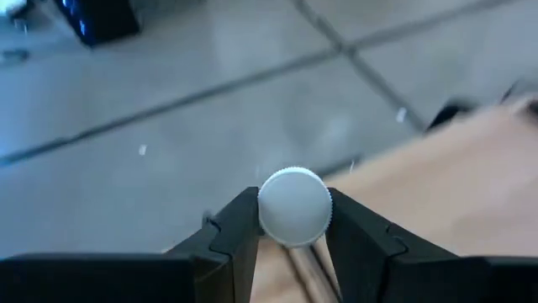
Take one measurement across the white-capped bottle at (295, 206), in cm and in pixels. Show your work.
Physical size: about 2.8 cm
Opposite edges: (292, 166), (298, 245)
Apparent size = sqrt((298 - 292)^2 + (245 - 166)^2) = 79 px
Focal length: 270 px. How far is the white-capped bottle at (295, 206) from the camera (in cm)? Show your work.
Depth = focal length * physical size / apparent size = 270 * 2.8 / 79 = 9.6 cm
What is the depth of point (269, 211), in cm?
9.8
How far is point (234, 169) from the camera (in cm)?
154.2
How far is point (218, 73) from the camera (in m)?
1.998
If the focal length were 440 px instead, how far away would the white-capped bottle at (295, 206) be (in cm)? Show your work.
Depth = focal length * physical size / apparent size = 440 * 2.8 / 79 = 15.6 cm
